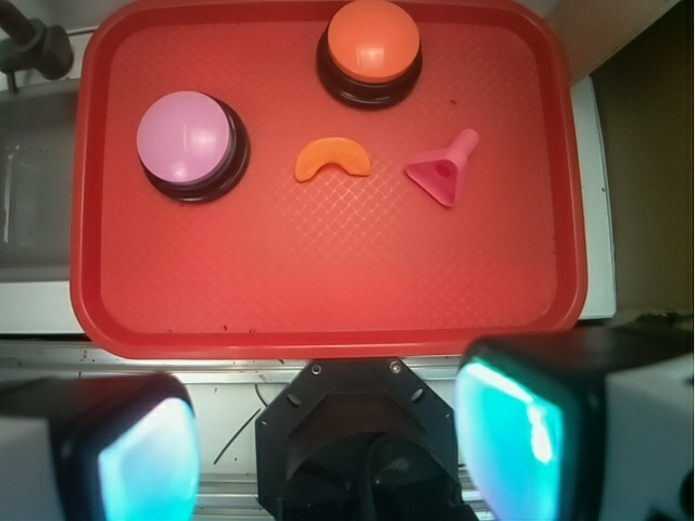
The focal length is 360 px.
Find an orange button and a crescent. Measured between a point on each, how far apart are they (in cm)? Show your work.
Orange button: pixel (371, 49), depth ≈ 26.6 cm
Crescent: pixel (332, 159), depth ≈ 28.2 cm
Gap across the image ≈ 8.6 cm
Depth gap = 28.2 − 26.6 = 1.6 cm
Distance = √(gap across the image² + depth gap²) = √(8.6² + 1.6²) = 8.7 cm
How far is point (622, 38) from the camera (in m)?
0.24
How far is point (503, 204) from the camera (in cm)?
29.7
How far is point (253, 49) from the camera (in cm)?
29.9
